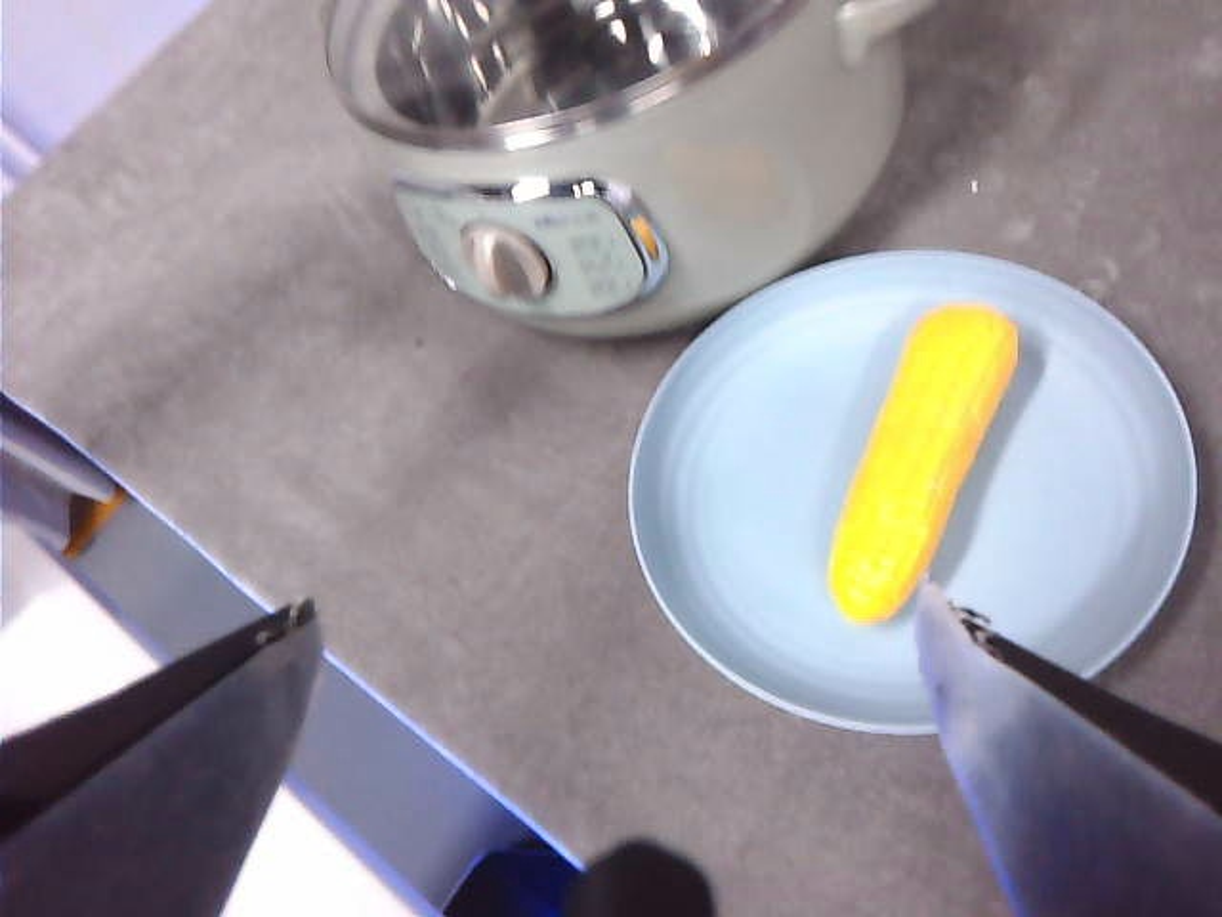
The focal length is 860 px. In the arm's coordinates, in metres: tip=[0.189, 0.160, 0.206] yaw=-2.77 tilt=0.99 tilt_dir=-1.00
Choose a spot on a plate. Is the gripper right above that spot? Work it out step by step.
Plate: pixel (745, 480)
Where the gripper would land: (785, 850)
Offset right in the image ≈ -0.001 m
Offset up in the image ≈ 0.141 m
Image right, in the arm's axes = (cos(yaw), sin(yaw)) = (cos(-2.77), sin(-2.77)) = (-0.932, -0.363)
Image up, in the arm's axes = (-sin(yaw), cos(yaw)) = (0.363, -0.932)
Move = offset right × image right + offset up × image up = -0.001 × (-0.932, -0.363) + 0.141 × (0.363, -0.932) = (0.052, -0.131) m
Goal = tip + move = (0.189, 0.160) + (0.052, -0.131) = (0.241, 0.029) m
Length of the move = √(0.052² + (-0.131)²) = 0.141 m
Lined up (within 0.02 m)? 0.141 ≥ 0.02, so no
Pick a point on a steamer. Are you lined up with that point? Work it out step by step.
Steamer: pixel (631, 155)
Where the gripper would land: (785, 850)
Offset right in the image ≈ -0.019 m
Offset up in the image ≈ 0.211 m
Image right, in the arm's axes = (cos(yaw), sin(yaw)) = (cos(-2.77), sin(-2.77)) = (-0.932, -0.363)
Image up, in the arm's axes = (-sin(yaw), cos(yaw)) = (0.363, -0.932)
Move = offset right × image right + offset up × image up = -0.019 × (-0.932, -0.363) + 0.211 × (0.363, -0.932) = (0.094, -0.190) m
Goal = tip + move = (0.189, 0.160) + (0.094, -0.190) = (0.283, -0.030) m
Length of the move = √(0.094² + (-0.190)²) = 0.212 m
Lined up (within 0.02 m)? 0.212 ≥ 0.02, so no
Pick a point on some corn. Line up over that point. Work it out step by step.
Corn: pixel (927, 461)
Where the gripper would land: (785, 850)
Offset right in the image ≈ 0.067 m
Offset up in the image ≈ 0.116 m
Image right, in the arm's axes = (cos(yaw), sin(yaw)) = (cos(-2.77), sin(-2.77)) = (-0.932, -0.363)
Image up, in the arm's axes = (-sin(yaw), cos(yaw)) = (0.363, -0.932)
Move = offset right × image right + offset up × image up = 0.067 × (-0.932, -0.363) + 0.116 × (0.363, -0.932) = (-0.020, -0.132) m
Goal = tip + move = (0.189, 0.160) + (-0.020, -0.132) = (0.169, 0.028) m
Length of the move = √((-0.020)² + (-0.132)²) = 0.134 m
Lined up before moving (within 0.02 m)? 0.134 ≥ 0.02, so no
